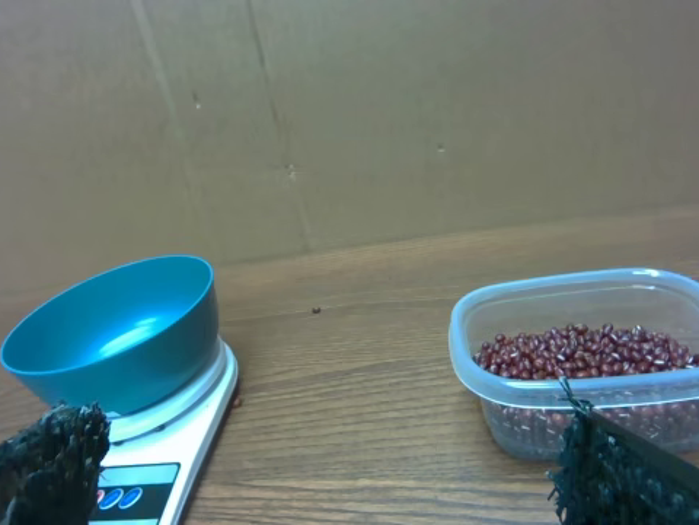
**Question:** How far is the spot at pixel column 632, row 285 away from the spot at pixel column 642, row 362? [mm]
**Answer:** Straight line: 57 mm.

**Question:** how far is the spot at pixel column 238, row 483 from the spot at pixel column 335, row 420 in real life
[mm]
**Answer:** Looks like 82 mm.

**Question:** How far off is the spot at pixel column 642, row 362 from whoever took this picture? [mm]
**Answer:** Depth: 296 mm.

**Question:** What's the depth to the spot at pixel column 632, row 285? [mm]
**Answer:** That's 326 mm.

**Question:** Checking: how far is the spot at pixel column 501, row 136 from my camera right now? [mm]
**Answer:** Roughly 559 mm from the viewpoint.

